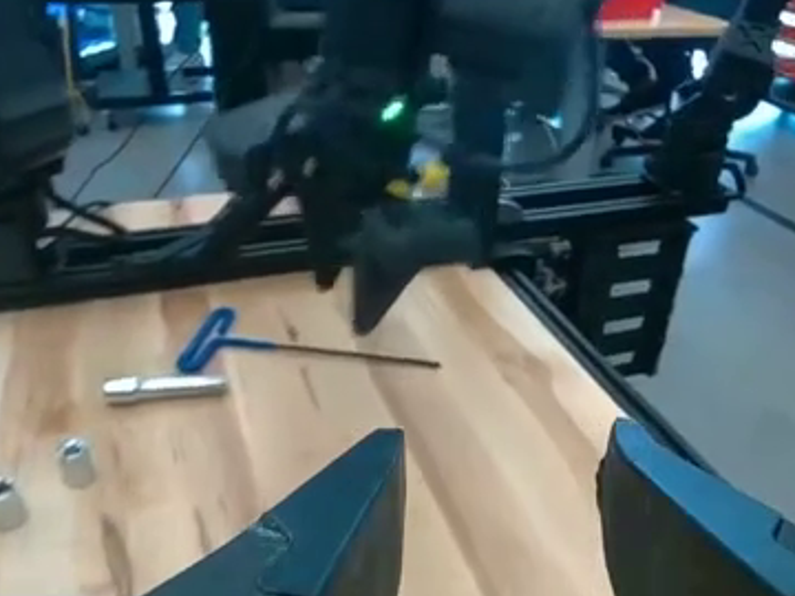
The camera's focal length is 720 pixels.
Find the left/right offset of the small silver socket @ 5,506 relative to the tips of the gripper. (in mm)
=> Left 225 millimeters.
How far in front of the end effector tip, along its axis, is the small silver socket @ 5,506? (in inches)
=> Approx. 7.8 inches.
